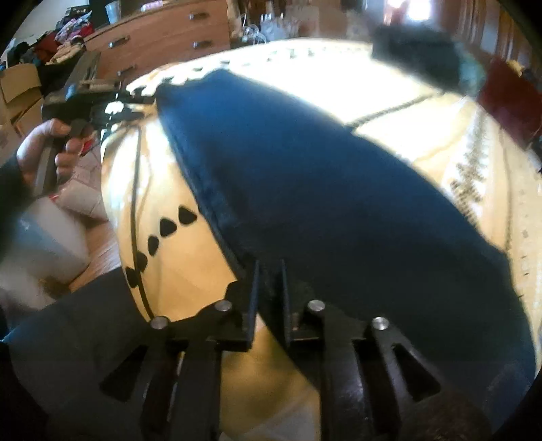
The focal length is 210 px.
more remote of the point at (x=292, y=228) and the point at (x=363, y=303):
The point at (x=292, y=228).
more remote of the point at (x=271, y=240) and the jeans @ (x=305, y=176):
The jeans @ (x=305, y=176).
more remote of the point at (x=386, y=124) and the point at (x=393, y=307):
The point at (x=386, y=124).
